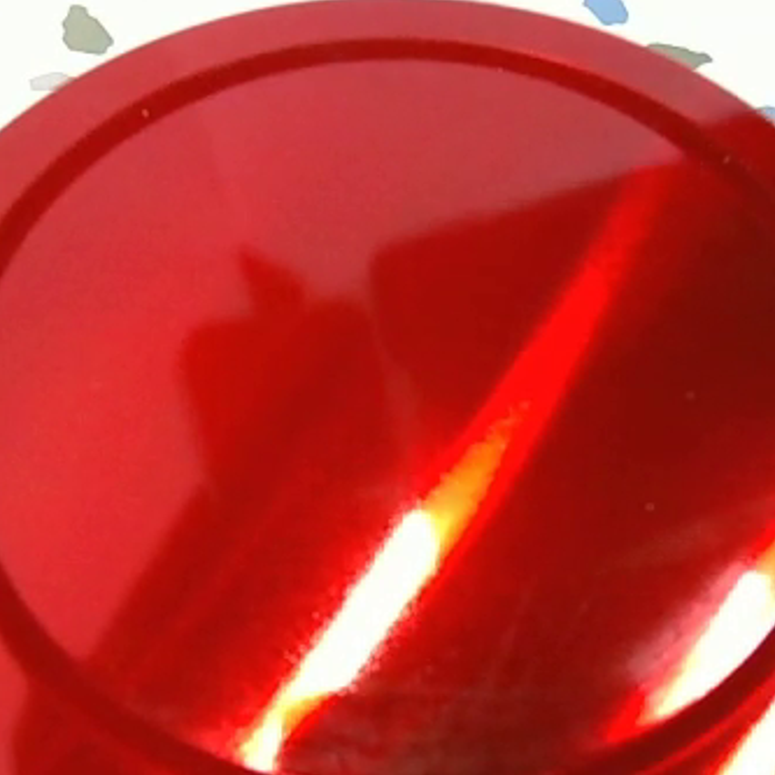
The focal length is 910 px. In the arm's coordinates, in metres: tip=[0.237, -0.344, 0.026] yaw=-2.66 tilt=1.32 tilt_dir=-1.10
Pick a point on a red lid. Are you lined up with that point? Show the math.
Red lid: at (396, 431)
Where the gripper would land, going straight down: (404, 657)
Error right in the picture ~ -0.002 m
Error up in the picture ~ -0.019 m (measured in the arm's xy plane; from this camera angle, the point appears above the landing spot)
Picture right, in the arm's axes = (cos(yaw), sin(yaw)) = (cos(-2.66), sin(-2.66)) = (-0.886, -0.463)
Picture up, in the arm's axes = (-sin(yaw), cos(yaw)) = (0.463, -0.886)
Move = error right * picture right + error up * picture up = -0.002 * (-0.886, -0.463) + (-0.019) * (0.463, -0.886) = (-0.007, 0.018) m
Goal = tip + move = (0.237, -0.344) + (-0.007, 0.018) = (0.230, -0.326) m
Length of the move = sqrt((-0.007)**2 + 0.018**2) = 0.019 m
Lined up (within 0.02 m)? 0.019 < 0.02, so yes
